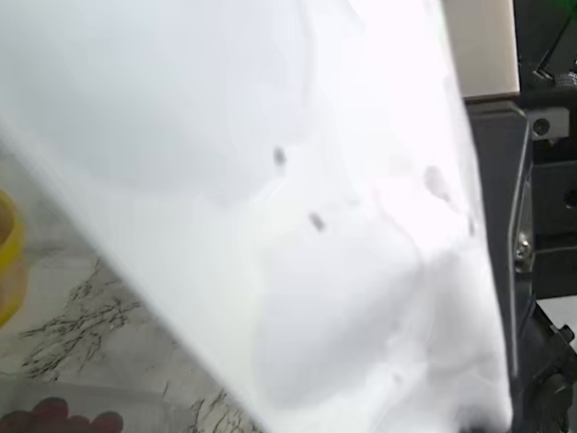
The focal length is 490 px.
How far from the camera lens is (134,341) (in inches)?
19.62

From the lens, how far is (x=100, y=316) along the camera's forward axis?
51.4 cm

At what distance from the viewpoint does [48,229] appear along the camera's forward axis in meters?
0.59

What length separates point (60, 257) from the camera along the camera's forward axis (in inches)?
22.20

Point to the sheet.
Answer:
(192, 77)

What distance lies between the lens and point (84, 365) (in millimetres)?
474

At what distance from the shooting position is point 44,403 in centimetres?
37.5
